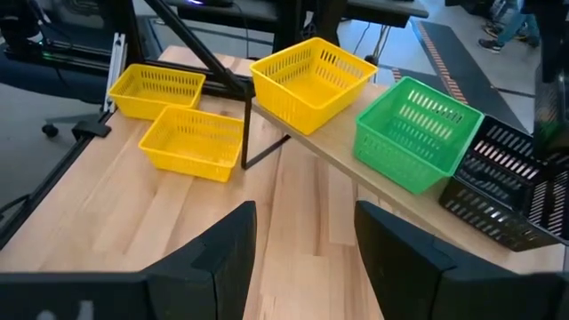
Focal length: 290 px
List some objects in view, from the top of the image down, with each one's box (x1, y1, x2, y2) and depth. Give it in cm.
yellow plastic basket: [109, 64, 205, 120], 59.9 cm
green plastic basket: [354, 77, 484, 194], 41.3 cm
yellow plastic basket: [139, 107, 244, 182], 53.2 cm
black plastic basket: [439, 116, 569, 252], 36.5 cm

